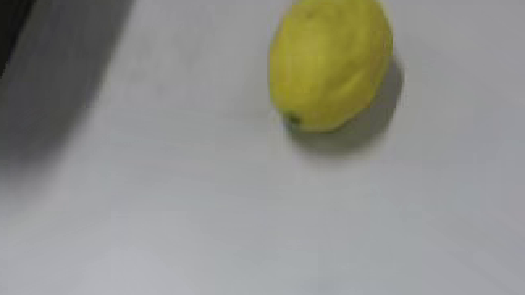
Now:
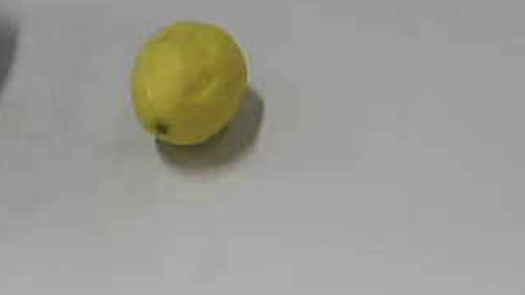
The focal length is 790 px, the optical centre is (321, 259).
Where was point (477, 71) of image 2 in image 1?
out of view
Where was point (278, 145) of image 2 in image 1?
[414, 136]
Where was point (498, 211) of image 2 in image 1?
out of view
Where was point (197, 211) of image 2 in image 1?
[320, 207]
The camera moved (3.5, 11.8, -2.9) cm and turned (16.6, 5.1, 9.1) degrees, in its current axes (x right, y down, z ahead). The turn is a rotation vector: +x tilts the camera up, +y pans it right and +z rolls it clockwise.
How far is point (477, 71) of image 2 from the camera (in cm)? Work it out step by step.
Match in image 1: out of view, so can't triangulate
Depth by eye ≈ 48.1 cm
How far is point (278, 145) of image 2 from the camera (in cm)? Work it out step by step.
Match in image 1: (414, 136)
Lens distortion: small
Corrected for the turn = (414, 136) rotated by (-16.6, -5.1, -9.1) degrees = (341, 358)
Shift in y = 358 - 145 = 213 px
Pixels from centre = 358 - 259 = 99 px
Depth = (focal length * move down - pixels from centre * move ahead) / shift = (790 * 11.8 - 99 * (-2.9)) / 213 = (9322 - (-287.1)) / 213 = 9609.1 / 213 = 45.1 cm
